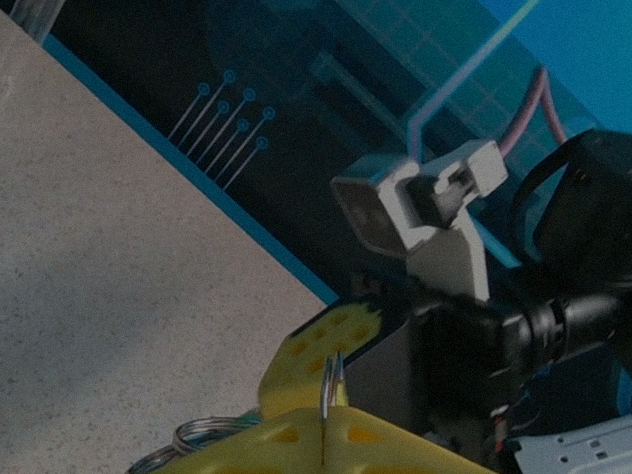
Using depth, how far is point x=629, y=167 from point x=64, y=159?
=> 54.5 cm
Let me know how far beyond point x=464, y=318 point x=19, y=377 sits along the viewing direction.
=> 15.1 cm
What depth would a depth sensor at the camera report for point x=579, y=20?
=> 59.5 cm
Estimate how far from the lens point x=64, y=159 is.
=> 58.0 cm
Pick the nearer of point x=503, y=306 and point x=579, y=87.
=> Point x=503, y=306
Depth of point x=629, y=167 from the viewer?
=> 23.4 cm
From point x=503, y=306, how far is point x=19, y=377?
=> 34.3 cm
